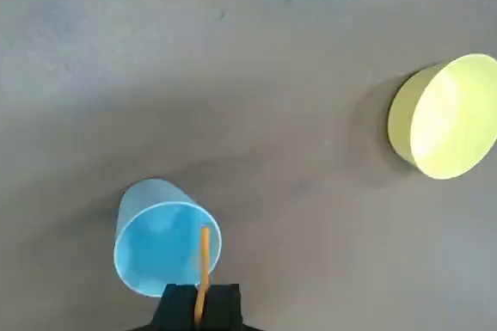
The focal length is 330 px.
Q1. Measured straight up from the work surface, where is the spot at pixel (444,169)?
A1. 36 mm

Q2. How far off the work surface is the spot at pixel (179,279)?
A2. 72 mm

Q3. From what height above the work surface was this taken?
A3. 291 mm

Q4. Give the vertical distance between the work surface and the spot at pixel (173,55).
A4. 0 mm

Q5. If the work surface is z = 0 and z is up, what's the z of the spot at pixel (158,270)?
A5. 55 mm

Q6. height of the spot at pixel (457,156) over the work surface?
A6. 30 mm

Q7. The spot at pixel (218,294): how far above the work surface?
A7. 183 mm

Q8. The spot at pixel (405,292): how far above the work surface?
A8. 0 mm

